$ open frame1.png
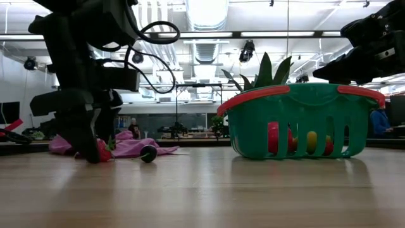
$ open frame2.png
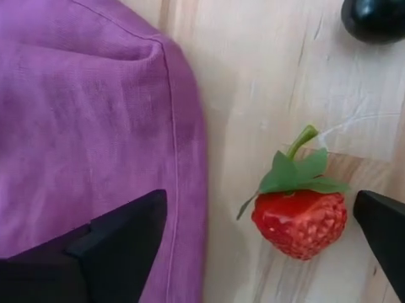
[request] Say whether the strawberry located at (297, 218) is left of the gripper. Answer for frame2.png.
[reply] nope
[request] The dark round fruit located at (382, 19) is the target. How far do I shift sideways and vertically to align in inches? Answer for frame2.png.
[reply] right: 1.6 in and up: 2.6 in
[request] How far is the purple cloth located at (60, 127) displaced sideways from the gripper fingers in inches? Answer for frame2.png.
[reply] left: 3.3 in
